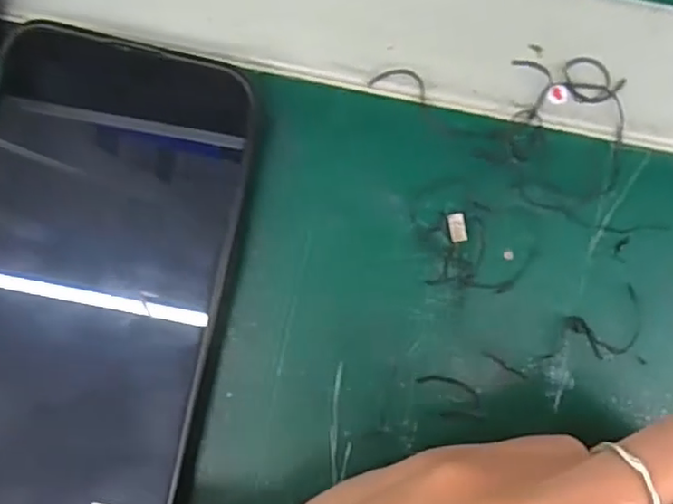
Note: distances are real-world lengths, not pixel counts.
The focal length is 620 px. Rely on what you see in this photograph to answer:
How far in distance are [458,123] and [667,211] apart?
0.220ft

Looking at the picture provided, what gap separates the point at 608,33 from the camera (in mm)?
193

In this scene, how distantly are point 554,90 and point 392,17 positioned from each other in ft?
0.170

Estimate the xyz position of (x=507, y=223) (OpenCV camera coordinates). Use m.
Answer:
(0.051, -0.007, 0.188)

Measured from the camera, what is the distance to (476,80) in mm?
190

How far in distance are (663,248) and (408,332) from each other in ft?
0.260

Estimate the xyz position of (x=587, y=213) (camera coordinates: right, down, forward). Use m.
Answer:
(0.074, -0.010, 0.189)

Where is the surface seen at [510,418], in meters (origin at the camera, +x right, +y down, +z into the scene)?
(0.053, 0.051, 0.185)

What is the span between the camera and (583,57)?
192 mm

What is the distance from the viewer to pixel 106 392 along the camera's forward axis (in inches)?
6.93

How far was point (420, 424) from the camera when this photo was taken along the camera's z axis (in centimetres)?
18.3

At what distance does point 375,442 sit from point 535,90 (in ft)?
0.372

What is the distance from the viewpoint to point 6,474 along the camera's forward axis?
6.69 inches

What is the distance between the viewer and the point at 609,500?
12.8 centimetres

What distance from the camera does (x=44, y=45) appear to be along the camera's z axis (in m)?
0.178

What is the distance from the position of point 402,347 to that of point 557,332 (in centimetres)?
4.7

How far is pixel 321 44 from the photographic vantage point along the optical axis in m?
0.191

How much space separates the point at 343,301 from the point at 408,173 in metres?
0.043
